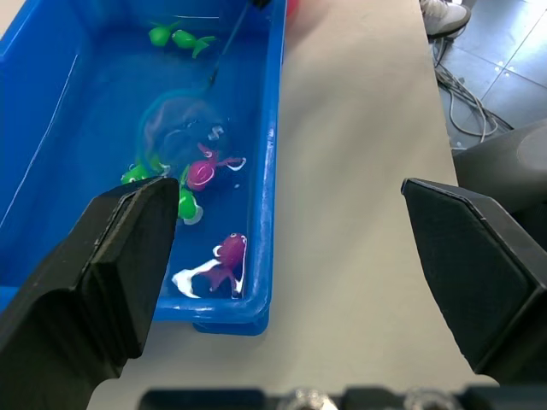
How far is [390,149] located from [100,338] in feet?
0.925

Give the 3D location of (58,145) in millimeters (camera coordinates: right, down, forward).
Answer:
(-164, -45, 254)

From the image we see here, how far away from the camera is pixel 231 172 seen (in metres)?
0.243

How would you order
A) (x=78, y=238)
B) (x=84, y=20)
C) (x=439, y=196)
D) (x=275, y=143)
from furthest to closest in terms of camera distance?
1. (x=84, y=20)
2. (x=275, y=143)
3. (x=439, y=196)
4. (x=78, y=238)

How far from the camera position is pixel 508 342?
0.205ft

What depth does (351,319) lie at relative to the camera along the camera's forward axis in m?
0.222

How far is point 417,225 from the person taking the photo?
94 millimetres

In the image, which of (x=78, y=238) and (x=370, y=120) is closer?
(x=78, y=238)

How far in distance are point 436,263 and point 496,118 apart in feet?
3.804

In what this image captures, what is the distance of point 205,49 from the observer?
0.973 ft

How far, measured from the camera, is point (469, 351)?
7.2cm

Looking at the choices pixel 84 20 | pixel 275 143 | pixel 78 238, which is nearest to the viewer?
pixel 78 238

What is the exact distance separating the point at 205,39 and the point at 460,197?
28.9cm

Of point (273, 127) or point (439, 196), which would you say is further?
point (273, 127)

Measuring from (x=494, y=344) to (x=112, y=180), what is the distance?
0.809 feet

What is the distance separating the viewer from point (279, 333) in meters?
0.215

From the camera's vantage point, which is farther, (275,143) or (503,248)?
(275,143)

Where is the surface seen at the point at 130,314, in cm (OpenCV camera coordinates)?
(-2.8, 2.1, 6.5)

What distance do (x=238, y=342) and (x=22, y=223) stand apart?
0.166 metres

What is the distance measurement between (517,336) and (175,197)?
3.37 inches

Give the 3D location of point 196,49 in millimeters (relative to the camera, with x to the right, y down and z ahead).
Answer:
(-69, -136, 295)

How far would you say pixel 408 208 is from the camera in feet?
0.330

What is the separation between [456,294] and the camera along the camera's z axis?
7.6cm
